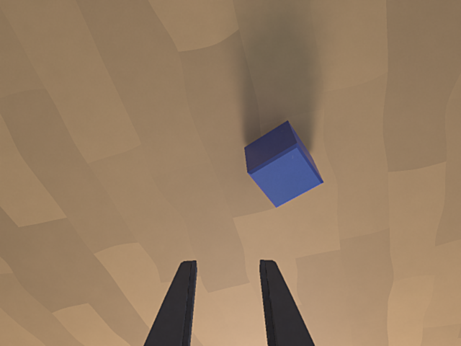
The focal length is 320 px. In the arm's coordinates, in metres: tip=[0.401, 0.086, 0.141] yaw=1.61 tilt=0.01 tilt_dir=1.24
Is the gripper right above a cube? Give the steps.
Cube: at (282, 165)
Going straight down, the gripper lands at: (225, 151)
Gap right in the picture ≈ 0.030 m
Gap up in the picture ≈ 0.010 m (as if seen from straight overhead; perspective puts the point's pixel below the landing spot)
Picture right, in the arm's axes = (cos(yaw), sin(yaw)) = (cos(1.61), sin(1.61)) = (-0.039, 0.999)
Picture up, in the arm's axes = (-sin(yaw), cos(yaw)) = (-0.999, -0.039)
Move = gap right · picture right + gap up · picture up = 0.030 · (-0.039, 0.999) + 0.010 · (-0.999, -0.039) = (-0.011, 0.030) m
New position = tip + move = (0.401, 0.086) + (-0.011, 0.030) = (0.390, 0.116) m
Distance to move = √((-0.011)² + 0.030²) = 0.032 m
Lined up (within 0.02 m)? 0.032 ≥ 0.02, so no
